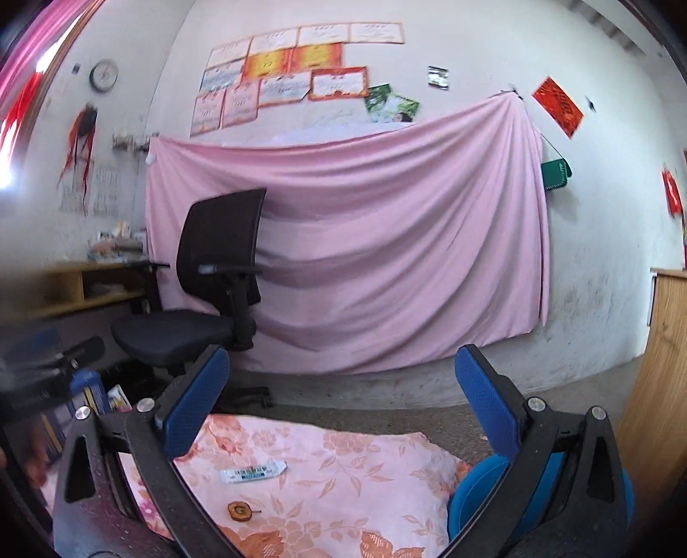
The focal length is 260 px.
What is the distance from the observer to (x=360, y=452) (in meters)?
0.276

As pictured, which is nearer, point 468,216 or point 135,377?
point 468,216

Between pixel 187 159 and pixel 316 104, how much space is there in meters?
0.669

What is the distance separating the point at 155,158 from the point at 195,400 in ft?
4.752

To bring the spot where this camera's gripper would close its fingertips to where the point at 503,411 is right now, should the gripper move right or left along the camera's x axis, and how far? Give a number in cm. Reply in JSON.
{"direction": "right", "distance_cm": 5.2}

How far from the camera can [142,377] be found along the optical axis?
1151 mm

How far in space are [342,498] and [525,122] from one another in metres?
1.472

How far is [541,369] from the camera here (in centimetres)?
100.7

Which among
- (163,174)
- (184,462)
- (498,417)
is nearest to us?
(498,417)

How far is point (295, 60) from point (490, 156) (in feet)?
3.527

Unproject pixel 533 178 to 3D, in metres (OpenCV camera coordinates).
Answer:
(0.861, -0.419, 0.883)

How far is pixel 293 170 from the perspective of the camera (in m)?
1.012

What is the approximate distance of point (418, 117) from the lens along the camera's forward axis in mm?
997

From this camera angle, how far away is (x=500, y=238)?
92.8 centimetres

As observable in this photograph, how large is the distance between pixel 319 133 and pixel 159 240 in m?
0.884

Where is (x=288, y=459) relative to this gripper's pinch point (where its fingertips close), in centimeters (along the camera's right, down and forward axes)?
(-6.4, 19.4, 13.4)

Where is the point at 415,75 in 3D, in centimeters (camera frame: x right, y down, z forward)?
(36.9, -96.0, 97.6)

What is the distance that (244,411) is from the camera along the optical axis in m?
1.074

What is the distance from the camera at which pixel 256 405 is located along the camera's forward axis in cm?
113.4

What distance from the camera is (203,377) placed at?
0.086 meters

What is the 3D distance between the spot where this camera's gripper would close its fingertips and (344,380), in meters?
1.092

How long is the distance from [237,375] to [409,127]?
4.605 ft

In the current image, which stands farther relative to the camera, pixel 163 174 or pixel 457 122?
pixel 163 174

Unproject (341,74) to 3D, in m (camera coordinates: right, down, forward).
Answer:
(0.009, -0.967, 1.016)

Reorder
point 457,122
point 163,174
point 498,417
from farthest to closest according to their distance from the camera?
point 163,174, point 457,122, point 498,417

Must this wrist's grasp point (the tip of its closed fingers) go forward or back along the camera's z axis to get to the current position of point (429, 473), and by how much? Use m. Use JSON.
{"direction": "forward", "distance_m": 0.102}
